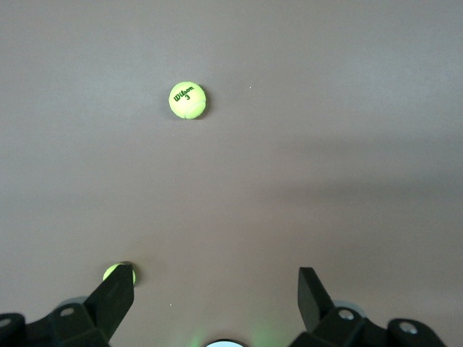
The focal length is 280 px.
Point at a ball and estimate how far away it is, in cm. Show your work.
Location: (187, 97)
Edges: (168, 100), (205, 100)
Apparent size = 205 - 168 = 37 px
True size ≈ 6.7 cm
Depth = focal length * true size / apparent size = 280 * 6.7 / 37 = 50.7 cm
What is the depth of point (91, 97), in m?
0.56
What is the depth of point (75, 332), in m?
0.09
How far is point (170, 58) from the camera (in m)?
0.55
